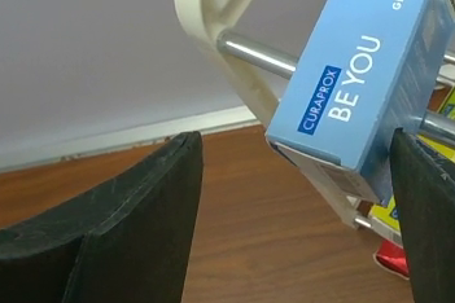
If the end effector travels 3 cm straight along where it's pointed, does it stop short of the light blue toothpaste box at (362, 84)? -> nope
What direction, left or right, puts the gripper in line with the light blue toothpaste box? -> right
